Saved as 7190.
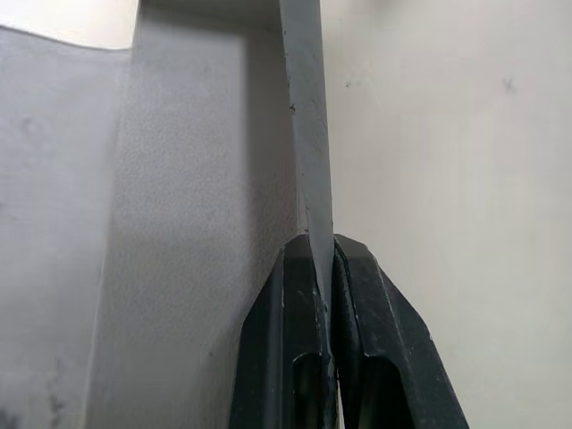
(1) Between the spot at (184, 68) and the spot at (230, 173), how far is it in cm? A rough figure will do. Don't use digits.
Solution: Four centimetres
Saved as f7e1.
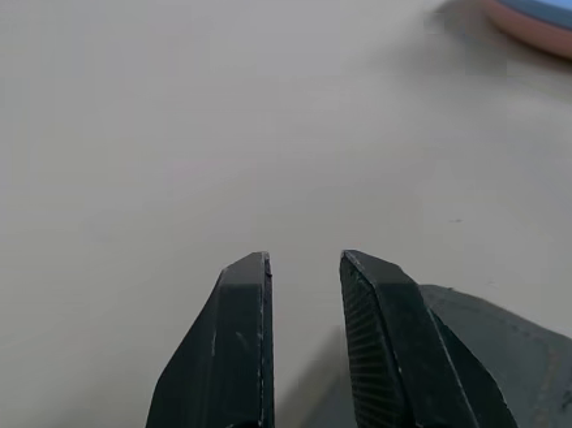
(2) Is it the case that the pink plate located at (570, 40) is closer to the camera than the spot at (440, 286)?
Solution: Nope
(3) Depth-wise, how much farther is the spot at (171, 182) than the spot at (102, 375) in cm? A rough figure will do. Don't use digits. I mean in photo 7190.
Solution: Two centimetres
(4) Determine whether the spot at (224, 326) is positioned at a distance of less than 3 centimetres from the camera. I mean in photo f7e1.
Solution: Nope
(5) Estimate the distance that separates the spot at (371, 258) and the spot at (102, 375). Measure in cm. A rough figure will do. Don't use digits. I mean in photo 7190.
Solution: Seven centimetres
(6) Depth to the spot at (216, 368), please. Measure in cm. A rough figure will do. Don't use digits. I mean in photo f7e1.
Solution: Six centimetres
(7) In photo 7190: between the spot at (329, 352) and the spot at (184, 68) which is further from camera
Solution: The spot at (184, 68)
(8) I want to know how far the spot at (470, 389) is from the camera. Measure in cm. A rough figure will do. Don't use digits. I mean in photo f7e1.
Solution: Six centimetres
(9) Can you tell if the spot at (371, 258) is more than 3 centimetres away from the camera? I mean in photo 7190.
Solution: Yep
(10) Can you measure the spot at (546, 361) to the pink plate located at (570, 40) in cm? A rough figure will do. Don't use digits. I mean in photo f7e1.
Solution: Twenty-six centimetres
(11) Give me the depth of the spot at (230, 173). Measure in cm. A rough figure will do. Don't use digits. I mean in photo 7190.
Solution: Eleven centimetres
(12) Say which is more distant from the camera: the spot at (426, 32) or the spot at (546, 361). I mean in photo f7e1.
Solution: The spot at (426, 32)
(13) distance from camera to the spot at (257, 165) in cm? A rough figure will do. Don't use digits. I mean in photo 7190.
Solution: Eleven centimetres
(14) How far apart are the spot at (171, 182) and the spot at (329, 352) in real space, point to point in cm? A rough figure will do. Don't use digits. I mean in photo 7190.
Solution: Seven centimetres
